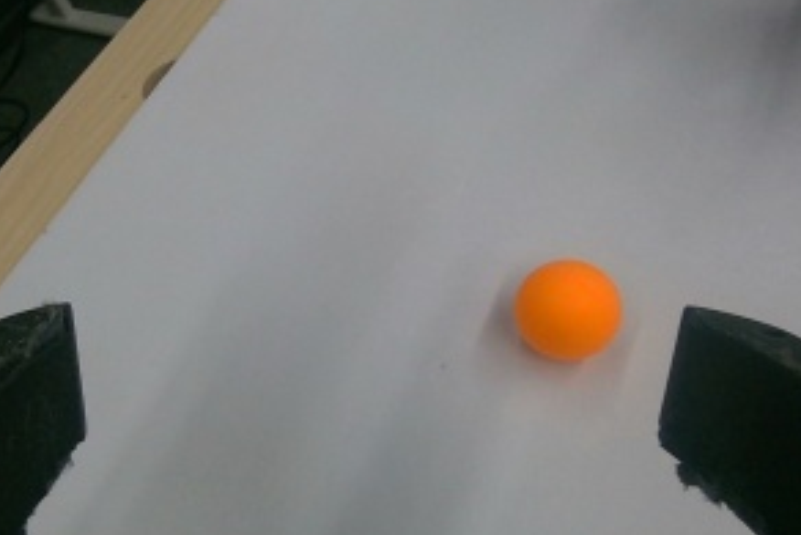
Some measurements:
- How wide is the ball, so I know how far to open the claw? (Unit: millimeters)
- 41 mm
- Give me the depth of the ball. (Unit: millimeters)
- 225 mm
